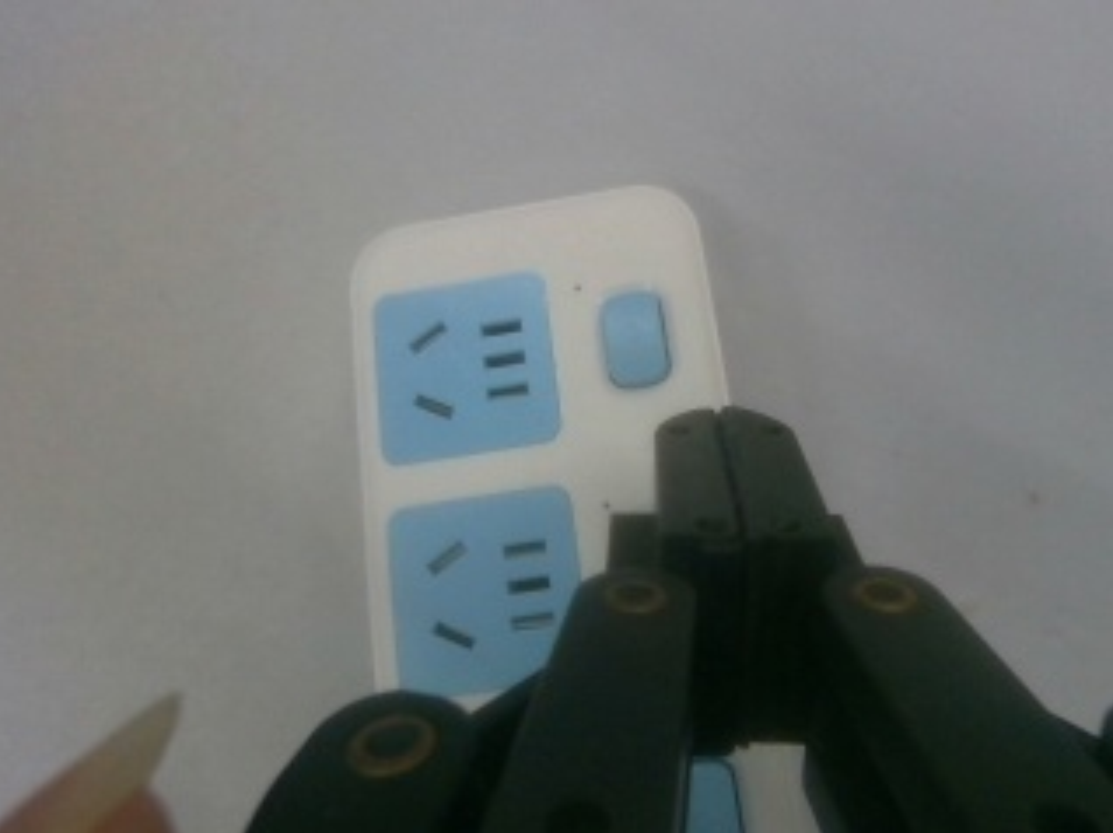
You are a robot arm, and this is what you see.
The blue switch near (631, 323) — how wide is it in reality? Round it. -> 1 cm or so.
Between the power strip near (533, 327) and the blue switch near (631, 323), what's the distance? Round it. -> Around 2 cm, point to point.
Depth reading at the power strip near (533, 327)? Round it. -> Its depth is about 14 cm.
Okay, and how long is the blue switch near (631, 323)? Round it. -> 2 cm end to end.
